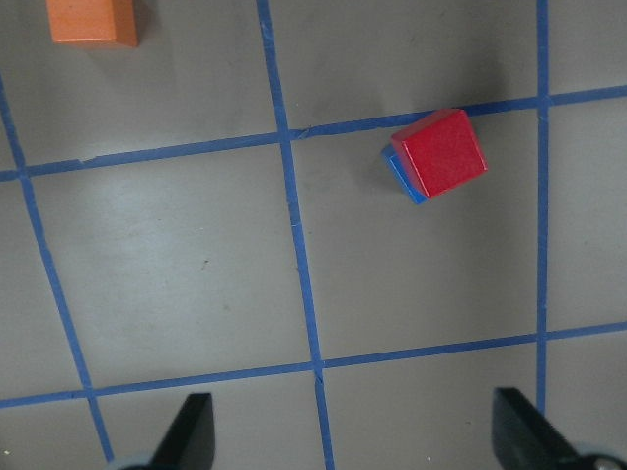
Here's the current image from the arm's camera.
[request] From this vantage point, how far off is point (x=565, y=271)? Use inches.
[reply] 18.1 inches
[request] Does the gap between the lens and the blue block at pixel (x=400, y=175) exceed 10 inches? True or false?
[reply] true
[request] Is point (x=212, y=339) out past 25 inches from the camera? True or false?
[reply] false
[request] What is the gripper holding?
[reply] Nothing.
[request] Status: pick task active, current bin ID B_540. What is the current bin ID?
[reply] B_540
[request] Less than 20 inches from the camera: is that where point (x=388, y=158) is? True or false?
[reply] true
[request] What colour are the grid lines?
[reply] The grid lines are blue.
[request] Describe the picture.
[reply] A wrist camera looks down at a greyish surface marked with a grid of lines, with a few coloured blocks on it and dark gripper fingers at the bottom edge.
